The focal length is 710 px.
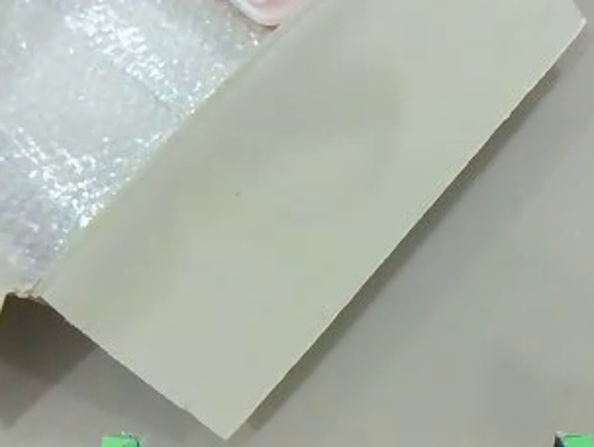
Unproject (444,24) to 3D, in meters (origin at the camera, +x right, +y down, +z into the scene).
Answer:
(0.080, -0.113, 0.382)

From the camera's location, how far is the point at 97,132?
1.424 feet

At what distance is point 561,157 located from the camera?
1.418 ft

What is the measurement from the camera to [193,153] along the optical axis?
343mm

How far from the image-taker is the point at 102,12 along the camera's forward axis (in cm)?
45.7

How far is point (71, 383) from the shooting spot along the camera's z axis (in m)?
0.409

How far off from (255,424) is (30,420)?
0.141 m

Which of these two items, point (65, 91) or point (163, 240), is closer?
point (163, 240)

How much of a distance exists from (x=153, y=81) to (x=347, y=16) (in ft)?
0.470

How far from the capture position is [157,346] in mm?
348

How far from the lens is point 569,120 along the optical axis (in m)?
0.438

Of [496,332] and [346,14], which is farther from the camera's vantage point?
[496,332]

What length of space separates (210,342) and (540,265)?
0.205m

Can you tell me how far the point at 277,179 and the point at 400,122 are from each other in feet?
0.250

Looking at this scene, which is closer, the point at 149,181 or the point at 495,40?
the point at 149,181

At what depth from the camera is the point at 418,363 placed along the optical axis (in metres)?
0.404

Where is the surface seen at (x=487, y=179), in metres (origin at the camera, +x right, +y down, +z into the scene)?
(0.118, -0.028, 0.429)

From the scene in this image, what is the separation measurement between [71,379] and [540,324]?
0.286 meters

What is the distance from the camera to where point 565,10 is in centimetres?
41.4

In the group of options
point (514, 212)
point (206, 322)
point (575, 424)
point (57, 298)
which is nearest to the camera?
point (57, 298)

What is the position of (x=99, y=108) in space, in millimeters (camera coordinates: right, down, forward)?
(-127, -73, 439)

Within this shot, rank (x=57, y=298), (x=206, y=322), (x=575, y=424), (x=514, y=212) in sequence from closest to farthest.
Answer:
(x=57, y=298) < (x=206, y=322) < (x=575, y=424) < (x=514, y=212)

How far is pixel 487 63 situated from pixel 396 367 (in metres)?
0.186
